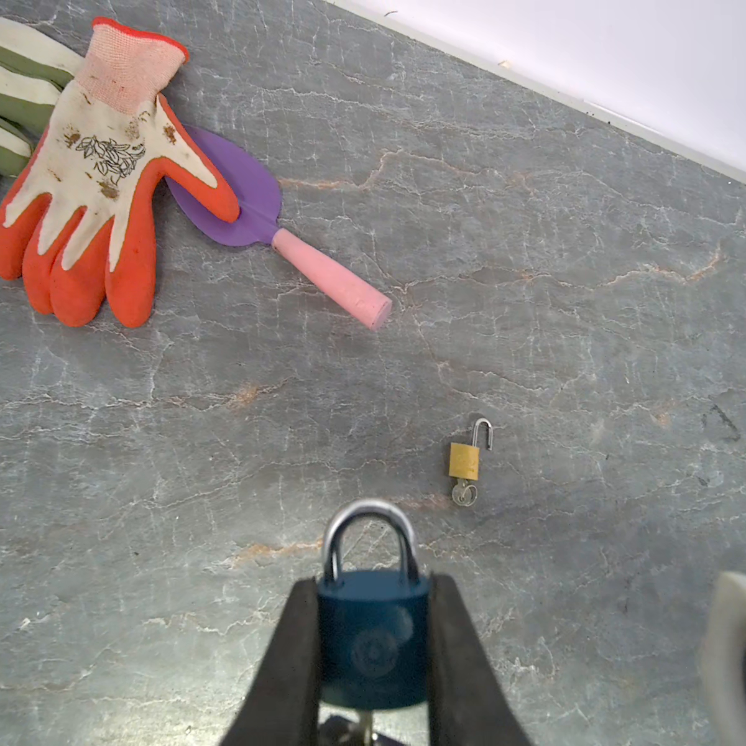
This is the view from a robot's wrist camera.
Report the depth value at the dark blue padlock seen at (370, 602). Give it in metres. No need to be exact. It's 0.08 metres away.
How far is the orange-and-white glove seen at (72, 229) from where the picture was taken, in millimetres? It's about 275 millimetres away.
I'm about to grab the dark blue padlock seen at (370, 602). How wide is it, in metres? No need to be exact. About 0.02 metres.
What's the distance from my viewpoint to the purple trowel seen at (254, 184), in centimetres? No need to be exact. About 33 centimetres.
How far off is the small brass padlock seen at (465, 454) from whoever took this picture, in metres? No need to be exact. 0.33 metres, roughly.
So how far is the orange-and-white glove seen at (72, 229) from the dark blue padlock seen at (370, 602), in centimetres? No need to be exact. Best guess: 30 centimetres.
